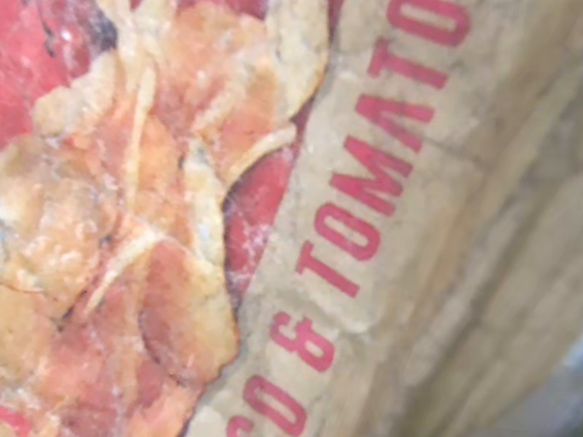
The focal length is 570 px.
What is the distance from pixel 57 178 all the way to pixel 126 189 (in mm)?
17

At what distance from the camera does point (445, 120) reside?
8.5 centimetres

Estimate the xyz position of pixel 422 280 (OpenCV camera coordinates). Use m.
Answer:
(0.020, 0.009, 0.087)

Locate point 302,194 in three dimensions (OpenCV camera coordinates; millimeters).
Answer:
(2, -3, 97)

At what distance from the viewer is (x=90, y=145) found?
11.4 cm

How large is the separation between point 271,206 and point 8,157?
0.06 meters

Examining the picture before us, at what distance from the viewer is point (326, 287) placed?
9.6 centimetres

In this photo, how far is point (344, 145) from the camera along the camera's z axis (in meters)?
0.09

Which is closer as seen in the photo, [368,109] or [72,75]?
[368,109]

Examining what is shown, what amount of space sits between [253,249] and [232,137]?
0.02m

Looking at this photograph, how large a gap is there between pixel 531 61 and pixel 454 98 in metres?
0.01

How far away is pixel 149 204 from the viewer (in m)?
0.11

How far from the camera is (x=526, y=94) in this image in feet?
0.26

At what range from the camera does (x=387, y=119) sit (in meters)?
0.09

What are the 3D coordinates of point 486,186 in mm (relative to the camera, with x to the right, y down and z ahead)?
(27, -4, 80)

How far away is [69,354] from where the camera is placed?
0.402 ft

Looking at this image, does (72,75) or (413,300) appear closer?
(413,300)

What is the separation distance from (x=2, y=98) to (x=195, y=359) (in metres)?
0.07

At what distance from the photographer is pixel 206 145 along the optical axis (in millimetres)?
103

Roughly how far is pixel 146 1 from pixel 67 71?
0.02 meters
